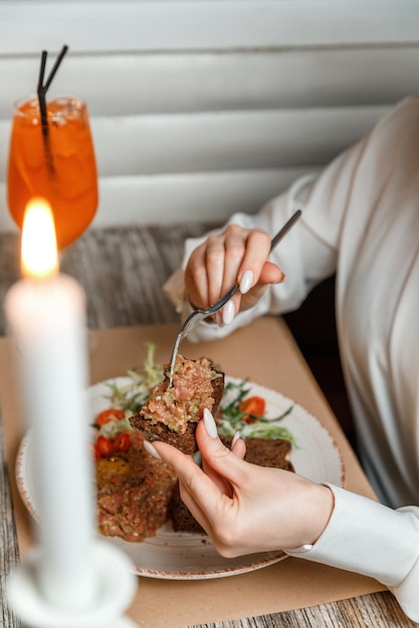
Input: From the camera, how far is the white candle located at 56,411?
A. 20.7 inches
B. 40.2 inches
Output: A
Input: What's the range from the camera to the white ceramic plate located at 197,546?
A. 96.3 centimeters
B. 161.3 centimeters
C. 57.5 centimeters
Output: A
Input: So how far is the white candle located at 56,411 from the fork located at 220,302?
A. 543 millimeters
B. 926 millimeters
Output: A
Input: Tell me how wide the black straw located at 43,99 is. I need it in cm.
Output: 0.7 centimeters
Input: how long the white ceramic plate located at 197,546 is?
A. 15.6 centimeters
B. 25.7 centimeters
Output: B
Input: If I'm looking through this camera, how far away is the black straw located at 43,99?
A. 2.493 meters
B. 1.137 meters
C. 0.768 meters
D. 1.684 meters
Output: B
